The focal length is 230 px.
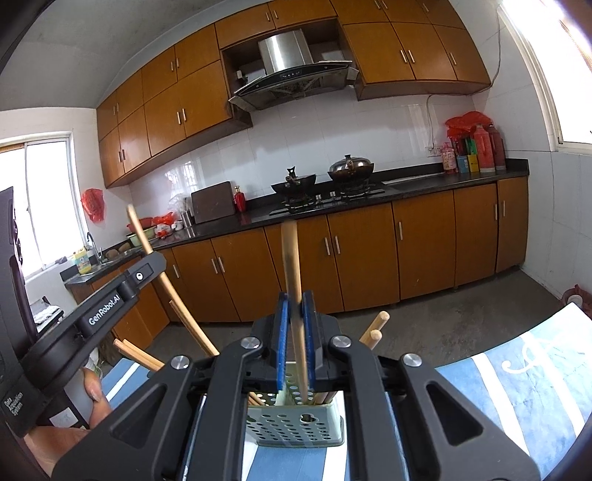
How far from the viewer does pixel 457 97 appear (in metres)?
1.299

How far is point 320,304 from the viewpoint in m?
1.440

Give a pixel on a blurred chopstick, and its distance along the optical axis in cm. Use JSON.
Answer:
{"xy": [291, 266], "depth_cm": 10.6}

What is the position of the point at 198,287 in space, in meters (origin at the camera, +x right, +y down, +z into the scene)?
(-0.712, 0.346, 1.548)

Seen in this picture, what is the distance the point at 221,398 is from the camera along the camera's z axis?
51mm

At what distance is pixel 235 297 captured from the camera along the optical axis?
4.972 feet

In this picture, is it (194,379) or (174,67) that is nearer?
(194,379)

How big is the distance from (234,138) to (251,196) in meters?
0.525

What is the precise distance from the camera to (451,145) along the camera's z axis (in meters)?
1.381

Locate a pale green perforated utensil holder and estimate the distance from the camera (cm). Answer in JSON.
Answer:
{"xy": [296, 422], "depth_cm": 19.6}

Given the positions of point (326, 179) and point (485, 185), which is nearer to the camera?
point (485, 185)

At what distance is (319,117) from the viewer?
5.220 feet

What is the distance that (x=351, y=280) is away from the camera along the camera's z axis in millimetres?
1352

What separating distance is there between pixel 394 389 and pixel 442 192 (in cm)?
134.4

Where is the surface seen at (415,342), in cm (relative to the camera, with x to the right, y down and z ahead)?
(65.1, 55.4, 103.2)

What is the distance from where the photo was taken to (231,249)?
1.400 m

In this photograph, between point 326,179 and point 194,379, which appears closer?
point 194,379

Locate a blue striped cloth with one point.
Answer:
(511, 392)

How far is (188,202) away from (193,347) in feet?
4.181

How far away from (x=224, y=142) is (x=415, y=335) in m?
2.005
